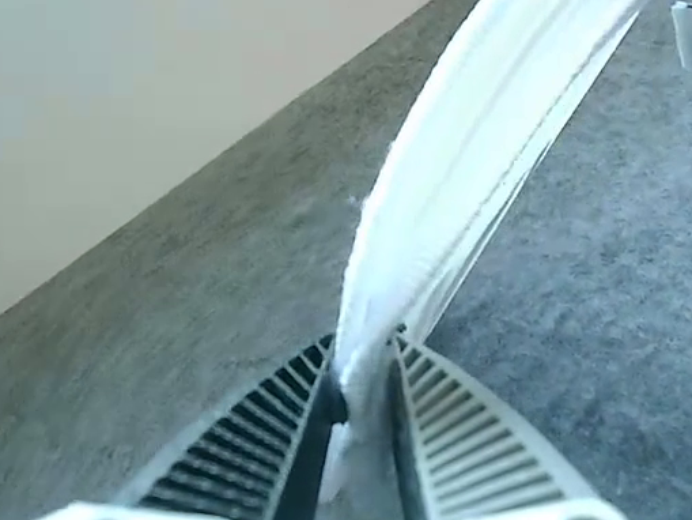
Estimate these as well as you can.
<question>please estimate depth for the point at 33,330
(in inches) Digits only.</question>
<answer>17.6</answer>
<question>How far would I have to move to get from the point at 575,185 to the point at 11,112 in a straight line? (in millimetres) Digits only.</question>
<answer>365</answer>
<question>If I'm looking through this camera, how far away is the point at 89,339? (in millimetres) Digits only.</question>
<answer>414</answer>
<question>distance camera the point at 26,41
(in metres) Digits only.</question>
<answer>0.399</answer>
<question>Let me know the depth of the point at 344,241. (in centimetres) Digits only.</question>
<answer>37.1</answer>
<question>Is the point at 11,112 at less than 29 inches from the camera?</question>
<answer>yes</answer>
